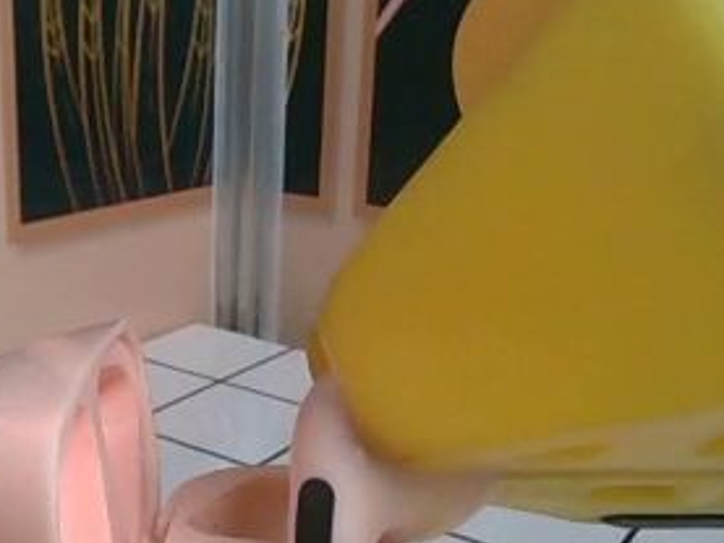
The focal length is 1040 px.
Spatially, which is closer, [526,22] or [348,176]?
[526,22]

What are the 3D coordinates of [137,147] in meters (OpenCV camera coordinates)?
(-0.166, -0.091, 0.759)

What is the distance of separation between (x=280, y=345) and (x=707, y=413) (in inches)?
29.54

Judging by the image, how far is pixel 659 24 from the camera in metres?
0.06

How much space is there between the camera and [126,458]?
0.08m

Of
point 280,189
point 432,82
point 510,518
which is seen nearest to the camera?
point 510,518

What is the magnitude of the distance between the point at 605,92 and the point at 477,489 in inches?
1.29

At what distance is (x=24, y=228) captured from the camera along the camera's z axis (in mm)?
672

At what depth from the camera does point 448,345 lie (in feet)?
0.23

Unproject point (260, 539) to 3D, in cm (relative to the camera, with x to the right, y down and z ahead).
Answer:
(-0.9, 2.2, 8.5)

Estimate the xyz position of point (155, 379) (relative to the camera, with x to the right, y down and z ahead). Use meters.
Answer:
(-0.146, 0.076, 0.717)

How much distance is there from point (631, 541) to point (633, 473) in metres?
0.49

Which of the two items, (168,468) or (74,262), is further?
(74,262)

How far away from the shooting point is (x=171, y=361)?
755 mm

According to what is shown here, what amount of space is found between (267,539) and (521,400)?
2.9 centimetres

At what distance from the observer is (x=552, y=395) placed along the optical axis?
0.07 metres

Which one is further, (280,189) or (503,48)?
(280,189)

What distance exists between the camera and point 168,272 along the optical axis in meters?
0.81

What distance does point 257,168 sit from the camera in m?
0.85

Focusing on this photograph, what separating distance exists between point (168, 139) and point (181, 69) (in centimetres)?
5.4

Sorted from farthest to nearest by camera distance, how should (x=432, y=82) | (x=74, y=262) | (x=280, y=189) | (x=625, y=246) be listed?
(x=280, y=189) > (x=432, y=82) > (x=74, y=262) > (x=625, y=246)

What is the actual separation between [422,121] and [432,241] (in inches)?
28.78

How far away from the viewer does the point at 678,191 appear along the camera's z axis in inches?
2.50
